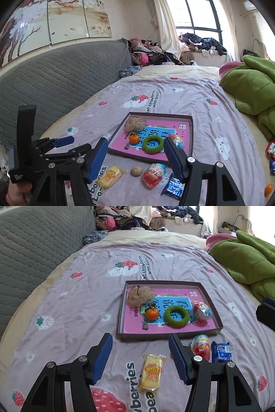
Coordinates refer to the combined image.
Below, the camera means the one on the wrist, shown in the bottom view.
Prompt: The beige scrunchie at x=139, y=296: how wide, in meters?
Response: 0.090m

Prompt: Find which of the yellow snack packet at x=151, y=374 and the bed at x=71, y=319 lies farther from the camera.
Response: The bed

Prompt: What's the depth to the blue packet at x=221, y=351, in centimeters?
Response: 23.4cm

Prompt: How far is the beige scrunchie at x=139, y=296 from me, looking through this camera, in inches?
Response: 14.0in

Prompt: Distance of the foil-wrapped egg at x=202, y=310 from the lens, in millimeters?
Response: 307mm

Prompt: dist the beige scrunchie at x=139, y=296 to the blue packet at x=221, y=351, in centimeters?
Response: 28.3cm

